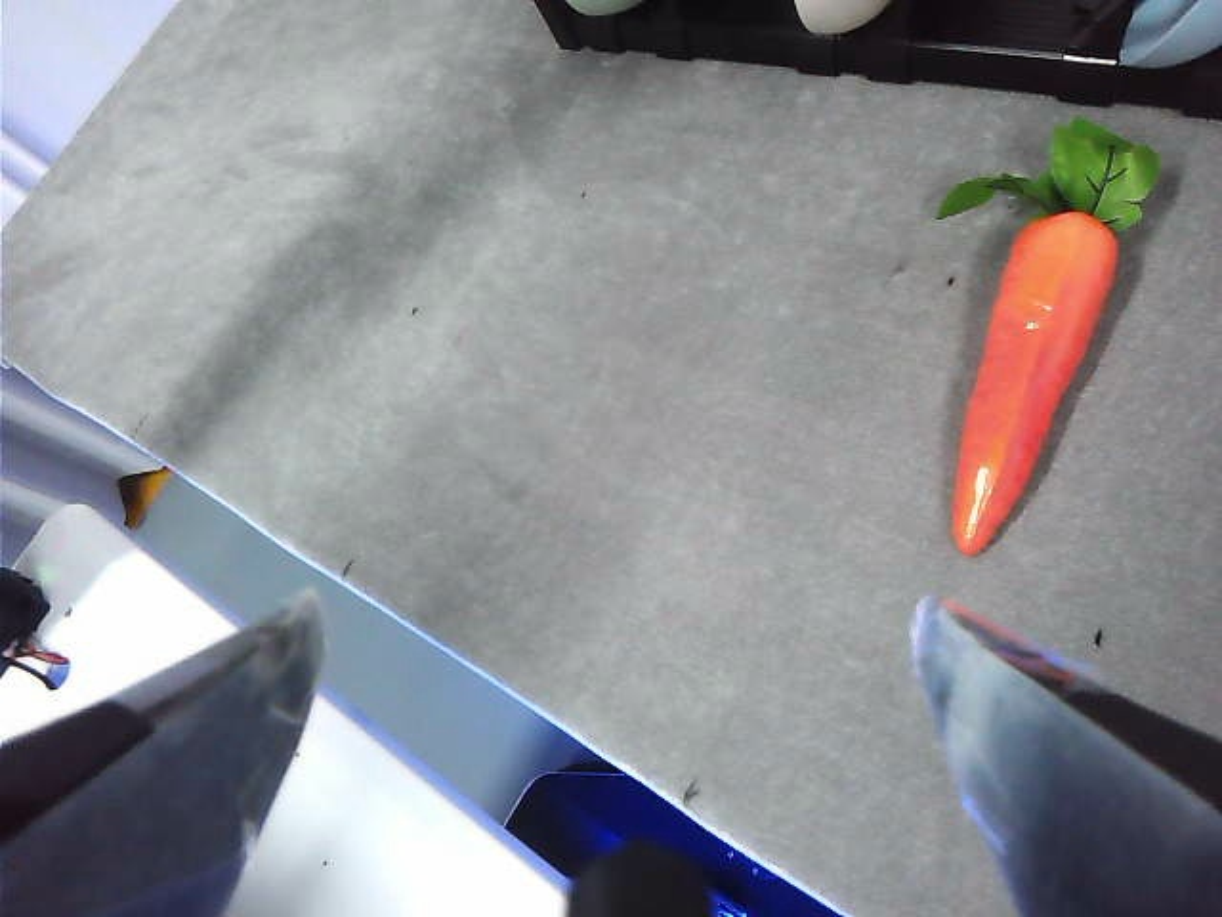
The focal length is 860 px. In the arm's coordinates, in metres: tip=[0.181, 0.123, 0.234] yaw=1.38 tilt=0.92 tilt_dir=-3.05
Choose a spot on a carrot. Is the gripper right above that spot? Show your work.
Carrot: at (1030, 373)
Spot straight below the gripper: (829, 803)
Gap right in the image ≈ 0.096 m
Gap up in the image ≈ 0.146 m
Image right, in the arm's axes = (cos(yaw), sin(yaw)) = (cos(1.38), sin(1.38)) = (0.190, 0.982)
Image up, in the arm's axes = (-sin(yaw), cos(yaw)) = (-0.982, 0.190)
Move = gap right × image right + gap up × image up = 0.096 × (0.190, 0.982) + 0.146 × (-0.982, 0.190) = (-0.125, 0.122) m
Target = tip + move = (0.181, 0.123) + (-0.125, 0.122) = (0.056, 0.245) m
Distance to move = √((-0.125)² + 0.122²) = 0.175 m
Lined up (within 0.02 m)? 0.175 ≥ 0.02, so no
